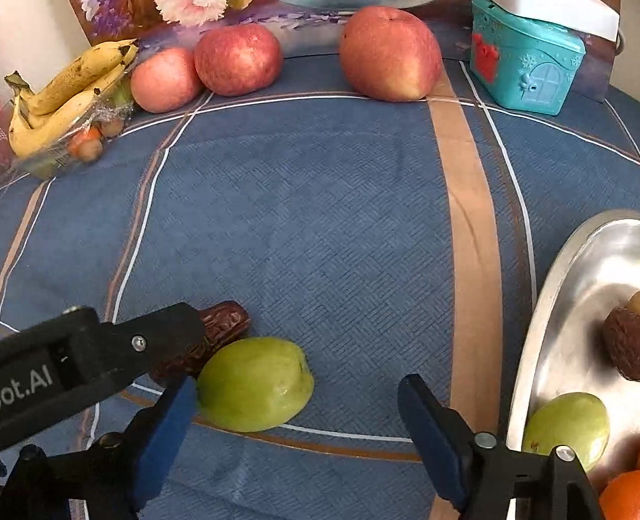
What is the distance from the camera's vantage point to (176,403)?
8.2cm

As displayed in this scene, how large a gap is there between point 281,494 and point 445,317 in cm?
10.6

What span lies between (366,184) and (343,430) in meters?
0.122

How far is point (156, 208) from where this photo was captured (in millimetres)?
185

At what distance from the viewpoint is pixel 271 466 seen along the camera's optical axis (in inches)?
4.35

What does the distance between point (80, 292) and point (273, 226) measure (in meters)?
0.147

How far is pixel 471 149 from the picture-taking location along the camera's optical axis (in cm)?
16.5

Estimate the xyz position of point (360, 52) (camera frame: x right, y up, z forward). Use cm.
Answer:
(2.9, 13.7, 16.9)

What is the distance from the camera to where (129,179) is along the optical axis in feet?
0.677

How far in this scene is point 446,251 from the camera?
13.9 centimetres

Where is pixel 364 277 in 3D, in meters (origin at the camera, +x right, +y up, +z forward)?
(0.020, -0.008, 0.141)

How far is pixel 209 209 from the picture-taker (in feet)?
0.573

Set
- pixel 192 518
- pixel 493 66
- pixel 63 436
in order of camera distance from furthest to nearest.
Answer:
pixel 493 66
pixel 63 436
pixel 192 518

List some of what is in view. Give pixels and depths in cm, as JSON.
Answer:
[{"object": "shiny round metal plate", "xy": [549, 302], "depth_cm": 9.7}, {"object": "smooth green fruit", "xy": [253, 383], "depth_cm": 10.0}]

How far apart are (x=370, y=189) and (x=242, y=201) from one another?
0.072 metres

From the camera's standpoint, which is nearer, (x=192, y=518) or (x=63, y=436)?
(x=192, y=518)

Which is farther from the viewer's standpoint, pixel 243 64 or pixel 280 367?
pixel 243 64

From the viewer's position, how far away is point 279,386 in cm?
10.0
